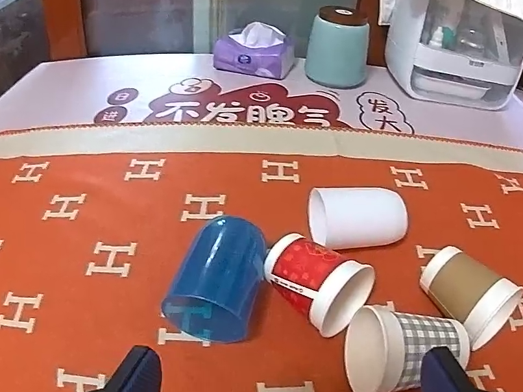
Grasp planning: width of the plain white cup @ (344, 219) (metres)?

0.063 m.

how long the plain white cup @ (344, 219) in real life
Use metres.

0.107 m.

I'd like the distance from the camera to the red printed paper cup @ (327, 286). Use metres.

0.322 m.

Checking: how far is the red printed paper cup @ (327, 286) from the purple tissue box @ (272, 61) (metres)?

0.533 m.

